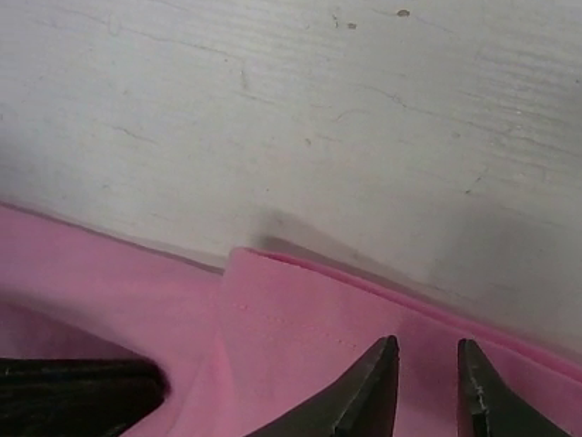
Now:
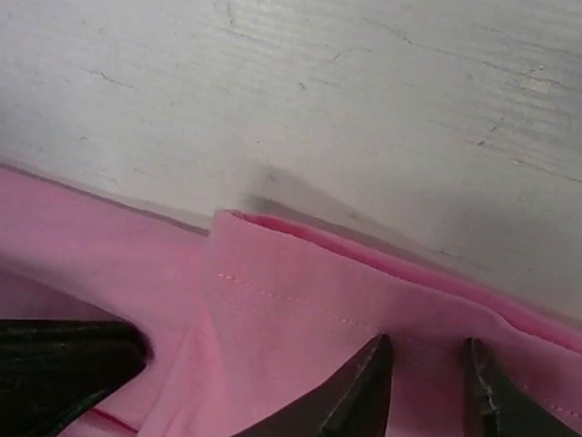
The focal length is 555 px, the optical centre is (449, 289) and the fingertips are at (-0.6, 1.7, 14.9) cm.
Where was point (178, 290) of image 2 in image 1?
[194, 324]
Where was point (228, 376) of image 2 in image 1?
[240, 402]
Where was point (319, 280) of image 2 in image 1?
[323, 307]
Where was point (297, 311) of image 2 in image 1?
[305, 341]
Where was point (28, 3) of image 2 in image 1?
[59, 68]
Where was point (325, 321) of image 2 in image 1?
[327, 344]
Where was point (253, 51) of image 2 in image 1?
[264, 111]
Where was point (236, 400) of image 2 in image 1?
[246, 422]
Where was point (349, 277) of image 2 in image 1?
[350, 303]
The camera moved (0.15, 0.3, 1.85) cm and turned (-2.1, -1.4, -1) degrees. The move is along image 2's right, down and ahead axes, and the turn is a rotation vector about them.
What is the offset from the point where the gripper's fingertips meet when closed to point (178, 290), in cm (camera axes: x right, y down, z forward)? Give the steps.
In image 1: (194, 324)
Lens distortion: small
With the camera's turn undone = (194, 324) rotated by (2.1, 1.4, 1) degrees = (210, 299)
Parallax in x = 210 - 178 = 32 px
Pixels from centre = 210 - 449 = -239 px
Depth = (focal length * move right - pixels from centre * move ahead) / parallax = (555 * 0.15 - (-239) * 1.85) / 32 = (83.25 - (-442.15)) / 32 = 525.4 / 32 = 16.4 cm
Right of the camera = (x - centre x) * depth / focal length = (178 - 449) * 16.4 / 555 = -8.0 cm
Down from the camera = (y - centre y) * depth / focal length = (290 - 289) * 16.4 / 555 = 0.0 cm
From the fingertips = (right, down, depth) - fingertips = (-8.0, 0.0, 16.4) - (-0.6, 1.7, 14.9) = (-7.4, -1.7, 1.5) cm
Between the fingers? no
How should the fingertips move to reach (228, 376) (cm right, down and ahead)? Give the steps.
In image 1: (240, 402)
Lens distortion: small
With the camera's turn undone = (240, 402) rotated by (2.1, 1.4, 1) degrees = (255, 377)
Parallax in x = 255 - 228 = 27 px
Pixels from centre = 255 - 449 = -194 px
Depth = (focal length * move right - pixels from centre * move ahead) / parallax = (555 * 0.15 - (-194) * 1.85) / 27 = (83.25 - (-358.9)) / 27 = 442.15 / 27 = 16.4 cm
Right of the camera = (x - centre x) * depth / focal length = (228 - 449) * 16.4 / 555 = -6.5 cm
Down from the camera = (y - centre y) * depth / focal length = (376 - 289) * 16.4 / 555 = 2.6 cm
From the fingertips = (right, down, depth) - fingertips = (-6.5, 2.6, 16.4) - (-0.6, 1.7, 14.9) = (-5.9, 0.9, 1.5) cm
Between the fingers? no
